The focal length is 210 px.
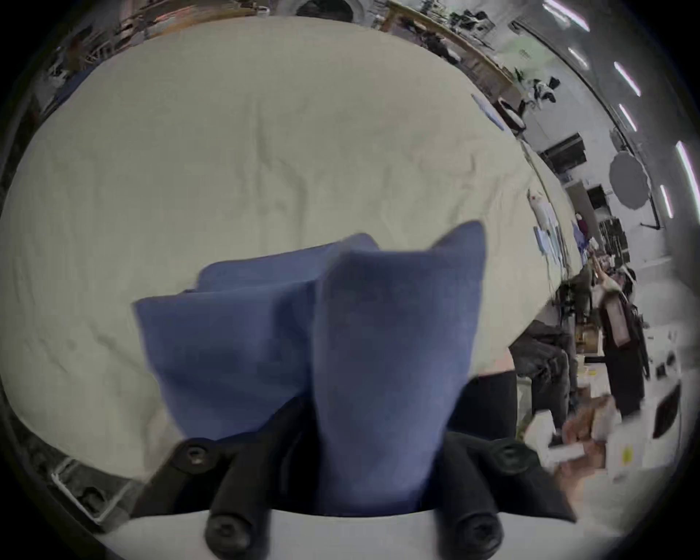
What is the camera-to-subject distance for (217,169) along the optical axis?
0.16 m

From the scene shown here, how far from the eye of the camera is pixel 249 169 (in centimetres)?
15.5

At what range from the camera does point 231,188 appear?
6.15 inches

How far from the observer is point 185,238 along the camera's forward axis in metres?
0.16

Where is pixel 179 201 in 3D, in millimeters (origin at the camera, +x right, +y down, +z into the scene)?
(-181, -84, 160)

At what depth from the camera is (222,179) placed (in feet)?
0.51

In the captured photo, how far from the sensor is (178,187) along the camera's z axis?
159 mm

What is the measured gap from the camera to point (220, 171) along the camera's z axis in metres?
0.16

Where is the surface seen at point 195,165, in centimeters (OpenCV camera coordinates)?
(-16.4, -12.2, 15.7)

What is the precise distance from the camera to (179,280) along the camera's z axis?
166 mm

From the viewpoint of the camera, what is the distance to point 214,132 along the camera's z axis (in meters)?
0.15

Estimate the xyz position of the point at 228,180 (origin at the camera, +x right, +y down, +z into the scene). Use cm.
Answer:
(-11.2, -9.2, 15.6)
